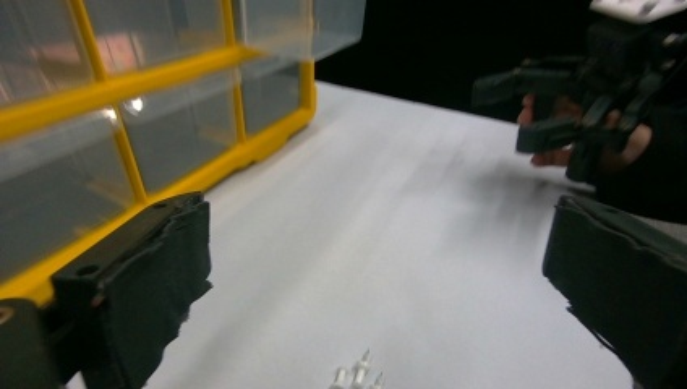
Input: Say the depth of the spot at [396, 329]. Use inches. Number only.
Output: 9.1
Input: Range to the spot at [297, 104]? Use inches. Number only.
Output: 17.5
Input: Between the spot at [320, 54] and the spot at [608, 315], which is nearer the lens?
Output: spot at [608, 315]
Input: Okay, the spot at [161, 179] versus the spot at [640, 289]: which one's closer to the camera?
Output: spot at [640, 289]
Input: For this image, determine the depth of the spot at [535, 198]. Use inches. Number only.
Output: 14.4
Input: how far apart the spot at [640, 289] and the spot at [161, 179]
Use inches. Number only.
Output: 12.0
